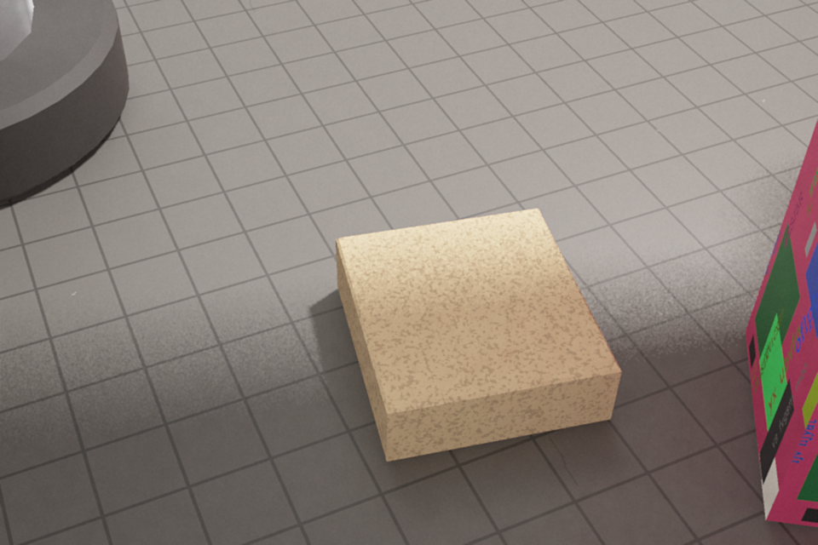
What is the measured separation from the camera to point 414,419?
0.287 metres

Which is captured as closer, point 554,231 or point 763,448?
point 763,448

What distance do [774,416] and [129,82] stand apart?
0.912ft

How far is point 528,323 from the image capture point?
306 millimetres

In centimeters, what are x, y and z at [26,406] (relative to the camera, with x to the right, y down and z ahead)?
(-11.0, 3.9, 31.0)

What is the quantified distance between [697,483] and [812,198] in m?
0.083

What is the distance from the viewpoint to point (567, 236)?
367mm

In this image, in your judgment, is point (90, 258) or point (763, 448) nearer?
point (763, 448)

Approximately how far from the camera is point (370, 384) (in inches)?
12.04

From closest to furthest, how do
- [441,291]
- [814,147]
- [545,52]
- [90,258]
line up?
[814,147]
[441,291]
[90,258]
[545,52]

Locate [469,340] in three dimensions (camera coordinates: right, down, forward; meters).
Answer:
(0.017, 0.019, 0.301)

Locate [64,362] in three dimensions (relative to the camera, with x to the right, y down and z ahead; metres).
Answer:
(-0.103, 0.027, 0.322)

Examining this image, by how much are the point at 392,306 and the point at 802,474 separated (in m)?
0.118

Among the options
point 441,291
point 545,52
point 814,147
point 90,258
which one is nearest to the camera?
point 814,147

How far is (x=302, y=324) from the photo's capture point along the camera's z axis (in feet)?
1.099

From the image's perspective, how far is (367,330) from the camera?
0.994 feet

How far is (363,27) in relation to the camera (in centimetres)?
46.3

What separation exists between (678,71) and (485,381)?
0.689ft

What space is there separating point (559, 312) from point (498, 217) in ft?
0.146

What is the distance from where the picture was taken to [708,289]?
0.349 meters

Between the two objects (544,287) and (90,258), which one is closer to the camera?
(544,287)

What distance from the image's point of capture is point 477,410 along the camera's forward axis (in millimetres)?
291

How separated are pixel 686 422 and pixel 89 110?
0.230 m
